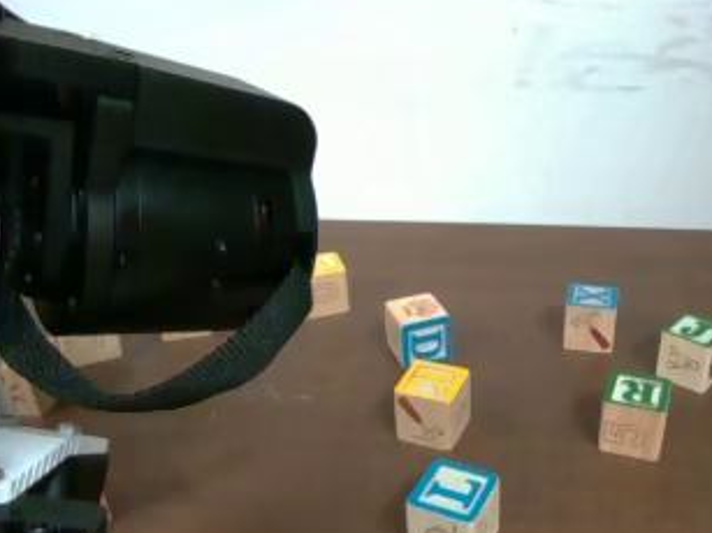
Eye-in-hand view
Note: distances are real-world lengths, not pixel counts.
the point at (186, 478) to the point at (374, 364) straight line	12.9 cm
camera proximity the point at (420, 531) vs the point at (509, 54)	the point at (420, 531)
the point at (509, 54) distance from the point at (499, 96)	3.3 cm
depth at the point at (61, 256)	17.0 cm
